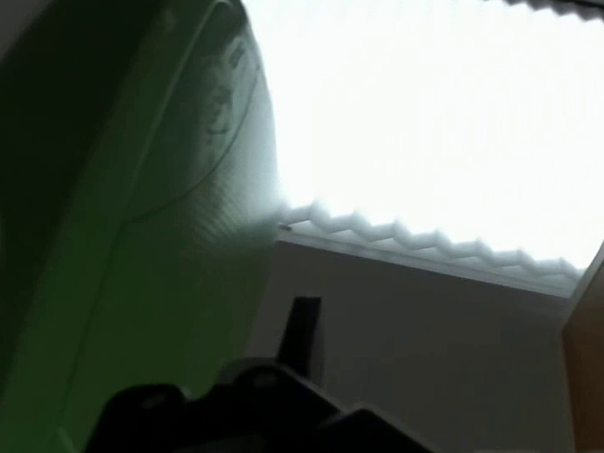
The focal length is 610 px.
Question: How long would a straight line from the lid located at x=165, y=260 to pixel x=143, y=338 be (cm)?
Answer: 2.4 cm

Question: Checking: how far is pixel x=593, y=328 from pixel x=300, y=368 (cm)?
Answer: 45.2 cm

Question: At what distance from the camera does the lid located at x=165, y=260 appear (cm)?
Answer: 19.2 cm

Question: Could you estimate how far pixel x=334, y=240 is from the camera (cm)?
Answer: 75.5 cm

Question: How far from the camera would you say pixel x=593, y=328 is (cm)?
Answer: 49.8 cm

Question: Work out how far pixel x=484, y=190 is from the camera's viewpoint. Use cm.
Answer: 85.1 cm

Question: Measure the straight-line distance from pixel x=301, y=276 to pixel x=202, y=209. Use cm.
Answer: 41.9 cm

